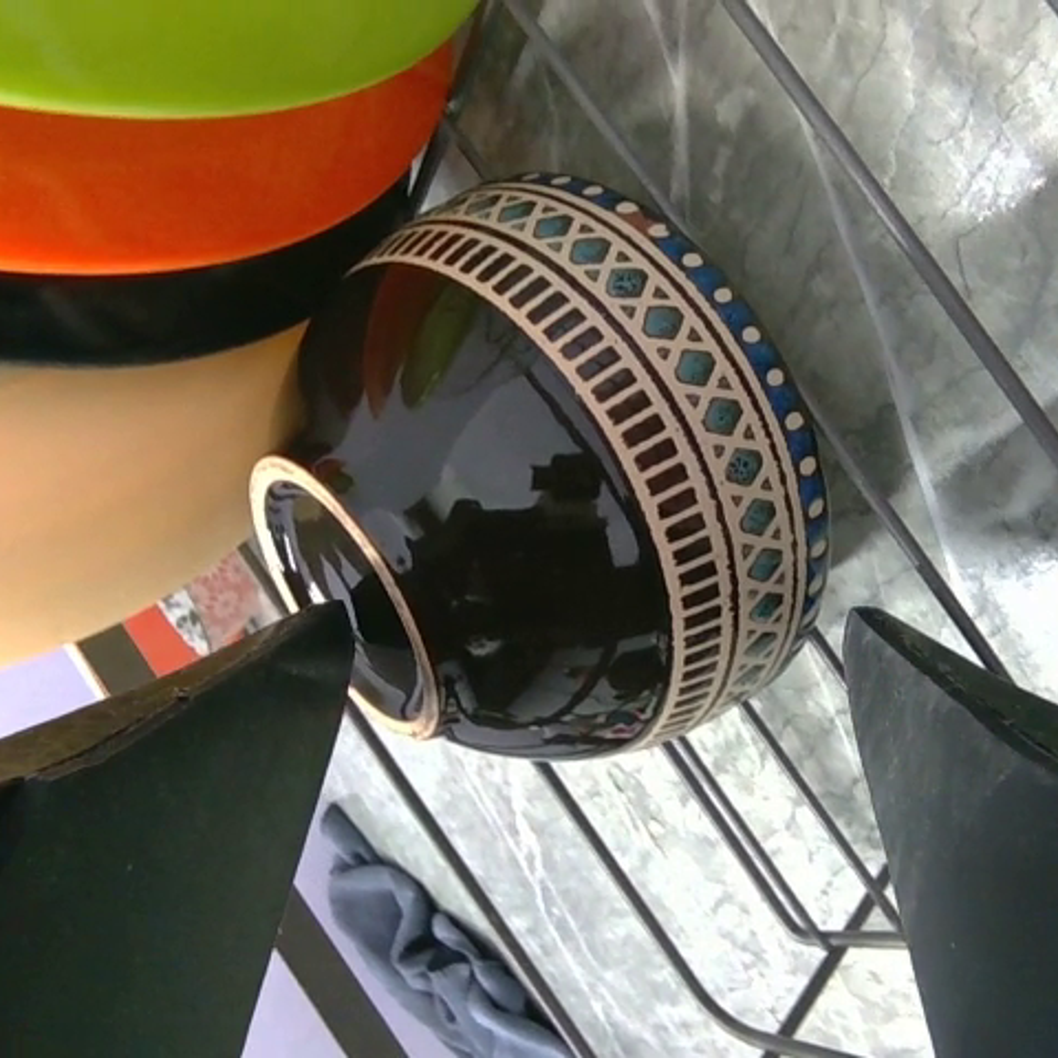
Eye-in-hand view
Query: How far does the bowl located at column 549, row 483 lie from the point of view of this shot, in millimeters?
Result: 121
Query: Looking at the picture, what's the actual width of the bowl located at column 549, row 483, in millimeters?
Result: 78
